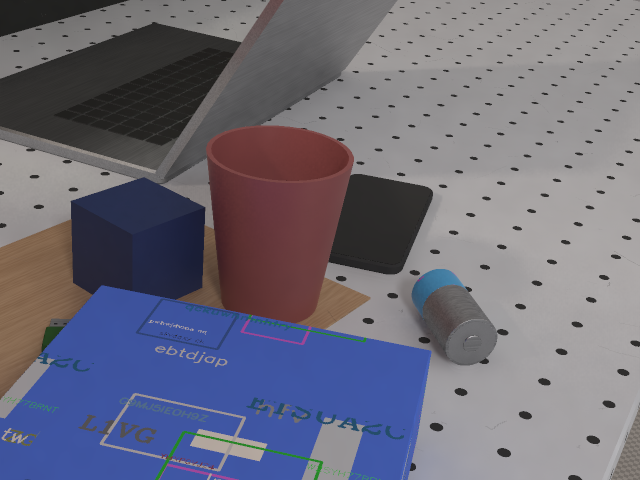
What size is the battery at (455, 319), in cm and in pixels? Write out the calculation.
Real span ~ 6.7 cm
Opposite edges: (422, 275), (483, 358)
Apparent span = sqrt((483 - 422)**2 + (358 - 275)**2) = 103 px
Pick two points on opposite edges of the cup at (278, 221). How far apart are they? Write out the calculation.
Real span ~ 7.4 cm
Opposite edges: (212, 208), (334, 233)
Apparent span = sqrt((334 - 212)**2 + (233 - 208)**2) = 125 px
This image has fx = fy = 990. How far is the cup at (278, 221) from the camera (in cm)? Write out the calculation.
Distance from the camera = focal length * real span / apparent span = 990 * 7.4 / 125 = 58.6 cm
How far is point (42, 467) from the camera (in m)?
0.399
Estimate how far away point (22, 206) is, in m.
0.729
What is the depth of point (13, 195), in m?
0.744
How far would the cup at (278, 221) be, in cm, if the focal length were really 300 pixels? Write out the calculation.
Distance from the camera = focal length * real span / apparent span = 300 * 7.4 / 125 = 17.8 cm
